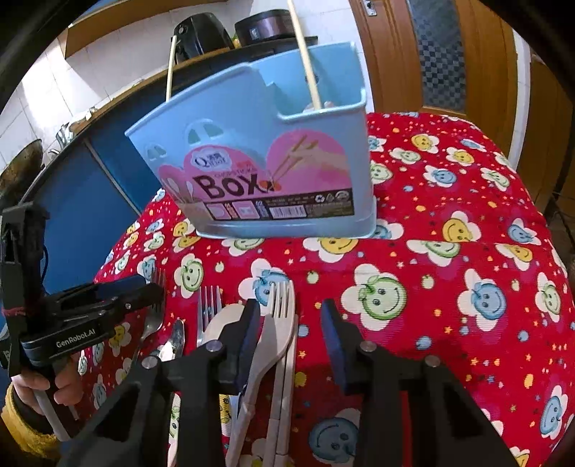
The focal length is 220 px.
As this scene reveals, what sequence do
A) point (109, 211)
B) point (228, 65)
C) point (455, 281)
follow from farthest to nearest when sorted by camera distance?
1. point (228, 65)
2. point (109, 211)
3. point (455, 281)

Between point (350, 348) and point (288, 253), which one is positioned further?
point (288, 253)

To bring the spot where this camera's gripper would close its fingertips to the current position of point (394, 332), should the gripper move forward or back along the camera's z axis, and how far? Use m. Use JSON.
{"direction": "back", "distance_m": 0.021}

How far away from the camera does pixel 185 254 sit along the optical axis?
0.633ft

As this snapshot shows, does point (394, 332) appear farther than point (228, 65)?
No

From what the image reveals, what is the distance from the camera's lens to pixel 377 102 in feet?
3.279

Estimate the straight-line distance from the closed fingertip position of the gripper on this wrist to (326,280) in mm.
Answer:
31

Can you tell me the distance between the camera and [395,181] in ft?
0.653

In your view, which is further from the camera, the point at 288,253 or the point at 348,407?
the point at 288,253

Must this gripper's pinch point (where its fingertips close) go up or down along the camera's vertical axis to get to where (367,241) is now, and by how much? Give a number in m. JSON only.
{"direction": "up", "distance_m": 0.041}

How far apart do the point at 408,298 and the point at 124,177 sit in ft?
2.229

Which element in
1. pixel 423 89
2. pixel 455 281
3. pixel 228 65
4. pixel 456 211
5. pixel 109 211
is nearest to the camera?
pixel 455 281

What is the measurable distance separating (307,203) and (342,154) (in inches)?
1.78

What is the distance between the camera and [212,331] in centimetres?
13.3

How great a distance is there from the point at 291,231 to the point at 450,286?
12.4 cm

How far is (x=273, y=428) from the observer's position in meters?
0.092

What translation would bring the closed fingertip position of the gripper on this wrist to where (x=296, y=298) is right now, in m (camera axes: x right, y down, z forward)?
(0.004, -0.004, 0.014)

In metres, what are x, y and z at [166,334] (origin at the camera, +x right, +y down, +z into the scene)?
(-0.104, 0.073, 0.157)

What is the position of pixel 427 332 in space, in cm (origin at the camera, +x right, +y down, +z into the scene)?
(7.8, 4.7, 10.0)

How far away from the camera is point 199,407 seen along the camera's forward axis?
4.7 centimetres

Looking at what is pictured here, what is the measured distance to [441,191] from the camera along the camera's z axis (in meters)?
0.172

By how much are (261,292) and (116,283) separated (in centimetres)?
15.7

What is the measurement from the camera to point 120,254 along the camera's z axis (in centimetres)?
26.2

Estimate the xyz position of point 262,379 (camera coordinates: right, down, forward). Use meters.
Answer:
(-0.016, 0.078, 0.115)

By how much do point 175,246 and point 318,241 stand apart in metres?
0.150

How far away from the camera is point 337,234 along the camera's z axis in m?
0.167

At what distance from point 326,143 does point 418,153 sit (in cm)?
18.3
